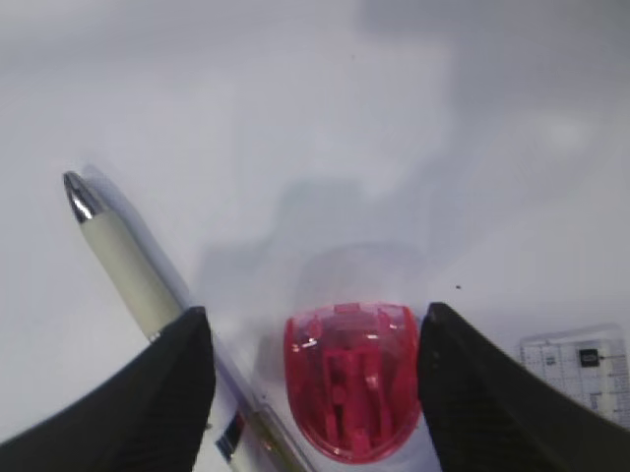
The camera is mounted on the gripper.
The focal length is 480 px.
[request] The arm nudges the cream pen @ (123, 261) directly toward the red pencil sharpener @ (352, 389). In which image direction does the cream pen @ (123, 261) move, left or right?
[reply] Right
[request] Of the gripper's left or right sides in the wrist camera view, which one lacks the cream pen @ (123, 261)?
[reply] Right
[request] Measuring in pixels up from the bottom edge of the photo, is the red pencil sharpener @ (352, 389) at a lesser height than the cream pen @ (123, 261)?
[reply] Yes
